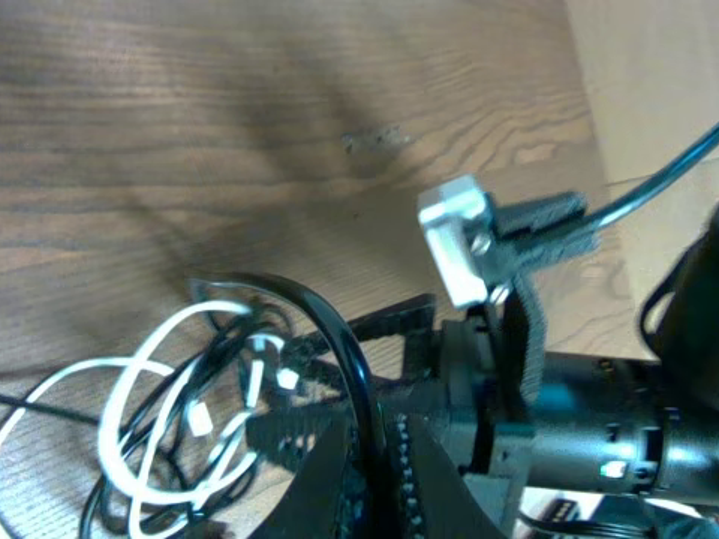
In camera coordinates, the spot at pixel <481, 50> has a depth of 55.9 cm.
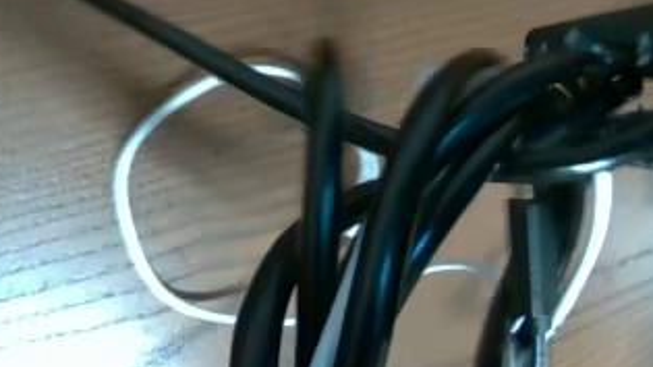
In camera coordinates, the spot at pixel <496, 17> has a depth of 30.0 cm.
